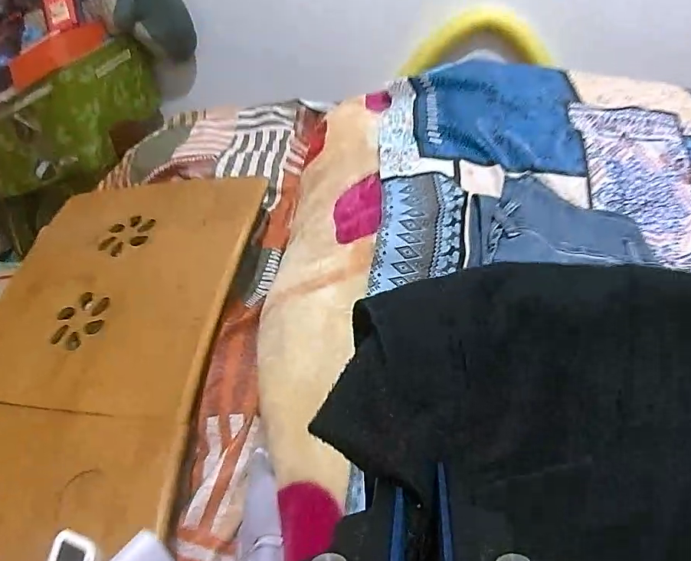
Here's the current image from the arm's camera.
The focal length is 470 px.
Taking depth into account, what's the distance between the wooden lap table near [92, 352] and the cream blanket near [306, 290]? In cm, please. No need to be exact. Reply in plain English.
About 22cm, straight-line.
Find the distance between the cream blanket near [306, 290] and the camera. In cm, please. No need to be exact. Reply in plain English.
Depth: 42cm.
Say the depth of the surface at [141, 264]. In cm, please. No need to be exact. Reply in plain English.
About 49cm from the camera.
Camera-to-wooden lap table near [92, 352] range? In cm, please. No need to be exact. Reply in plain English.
Roughly 41cm from the viewpoint.
